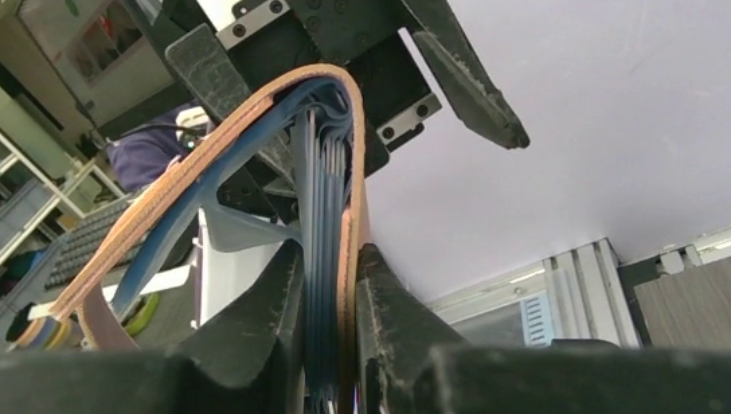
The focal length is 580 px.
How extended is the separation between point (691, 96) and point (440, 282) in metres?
0.419

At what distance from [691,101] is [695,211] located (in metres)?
0.162

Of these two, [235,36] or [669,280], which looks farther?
[669,280]

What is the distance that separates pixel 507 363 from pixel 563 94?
27.49 inches

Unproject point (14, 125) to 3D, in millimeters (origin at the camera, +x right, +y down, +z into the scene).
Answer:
(-2562, -592, 4082)

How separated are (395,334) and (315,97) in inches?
2.57

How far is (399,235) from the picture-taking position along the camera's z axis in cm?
84.6

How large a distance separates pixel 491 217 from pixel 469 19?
11.01 inches

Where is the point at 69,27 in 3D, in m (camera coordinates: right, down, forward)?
(-0.336, -0.203, 0.633)

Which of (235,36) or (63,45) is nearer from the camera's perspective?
(235,36)

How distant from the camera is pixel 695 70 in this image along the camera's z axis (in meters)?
0.642

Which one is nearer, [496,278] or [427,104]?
[427,104]

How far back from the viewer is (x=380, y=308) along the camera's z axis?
0.320ft

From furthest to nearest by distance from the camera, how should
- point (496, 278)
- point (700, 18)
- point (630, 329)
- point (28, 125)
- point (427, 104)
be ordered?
point (28, 125)
point (496, 278)
point (630, 329)
point (700, 18)
point (427, 104)

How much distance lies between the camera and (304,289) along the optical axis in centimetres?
11.6

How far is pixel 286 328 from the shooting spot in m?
0.091

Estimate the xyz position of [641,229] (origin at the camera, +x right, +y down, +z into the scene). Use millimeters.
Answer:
(363, 28, 781)

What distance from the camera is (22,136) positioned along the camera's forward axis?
4.103m

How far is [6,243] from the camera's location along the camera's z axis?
3.608 m

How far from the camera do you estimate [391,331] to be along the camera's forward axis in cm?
8.8

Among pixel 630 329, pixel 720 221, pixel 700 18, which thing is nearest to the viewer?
pixel 700 18

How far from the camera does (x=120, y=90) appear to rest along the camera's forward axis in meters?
0.646

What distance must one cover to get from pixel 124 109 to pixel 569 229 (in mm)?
592
